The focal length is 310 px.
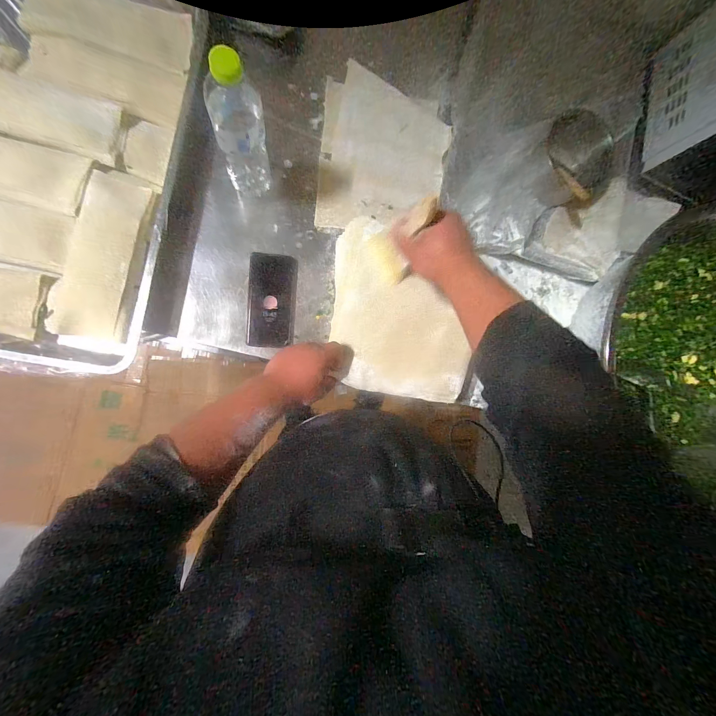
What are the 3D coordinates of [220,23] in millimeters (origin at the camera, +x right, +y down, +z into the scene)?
(-221, -539, 494)

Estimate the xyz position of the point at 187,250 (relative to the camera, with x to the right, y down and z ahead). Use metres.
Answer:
(-0.302, -0.190, 0.546)

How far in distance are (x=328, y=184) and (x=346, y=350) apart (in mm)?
314

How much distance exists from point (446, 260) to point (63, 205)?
0.546 meters

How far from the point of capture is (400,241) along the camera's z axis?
0.421 m

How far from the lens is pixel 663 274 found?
1.846ft

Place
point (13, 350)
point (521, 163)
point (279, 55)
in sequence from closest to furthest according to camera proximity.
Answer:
point (13, 350) → point (279, 55) → point (521, 163)

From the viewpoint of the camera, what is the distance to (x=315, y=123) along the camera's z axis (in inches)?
21.97

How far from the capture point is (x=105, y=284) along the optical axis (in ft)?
1.496

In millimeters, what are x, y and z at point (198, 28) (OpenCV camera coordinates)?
(-249, -512, 478)

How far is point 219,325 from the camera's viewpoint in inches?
21.36

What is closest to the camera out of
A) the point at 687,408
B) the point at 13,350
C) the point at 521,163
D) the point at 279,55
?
the point at 13,350

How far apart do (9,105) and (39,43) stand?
0.381 feet

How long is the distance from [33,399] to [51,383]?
4.3 centimetres

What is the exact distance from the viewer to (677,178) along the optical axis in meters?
0.648

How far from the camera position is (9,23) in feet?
1.489

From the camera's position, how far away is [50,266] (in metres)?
0.448

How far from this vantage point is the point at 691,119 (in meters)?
0.605

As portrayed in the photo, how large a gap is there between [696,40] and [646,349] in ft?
1.959

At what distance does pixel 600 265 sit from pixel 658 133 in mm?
333

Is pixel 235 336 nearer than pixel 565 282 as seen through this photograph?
Yes

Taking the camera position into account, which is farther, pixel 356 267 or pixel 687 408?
pixel 687 408

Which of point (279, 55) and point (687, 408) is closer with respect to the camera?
point (279, 55)
